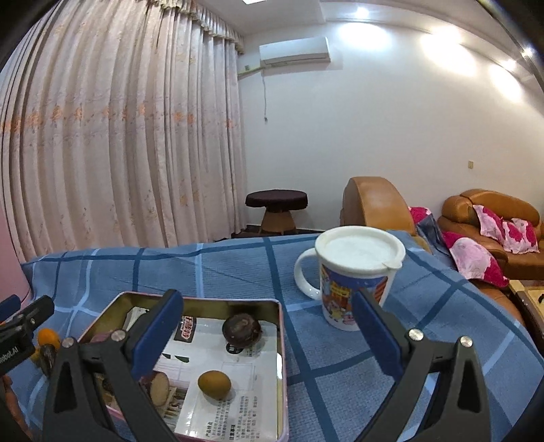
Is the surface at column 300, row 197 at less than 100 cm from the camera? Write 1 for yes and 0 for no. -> 0
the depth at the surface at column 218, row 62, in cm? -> Around 165.9 cm.
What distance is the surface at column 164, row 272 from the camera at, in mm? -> Around 275 mm.
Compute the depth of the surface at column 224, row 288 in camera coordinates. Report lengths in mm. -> Around 269 mm.
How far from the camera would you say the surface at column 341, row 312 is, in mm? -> Around 201 mm.
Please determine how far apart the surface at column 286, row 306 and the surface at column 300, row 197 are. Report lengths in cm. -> Around 175.8 cm.
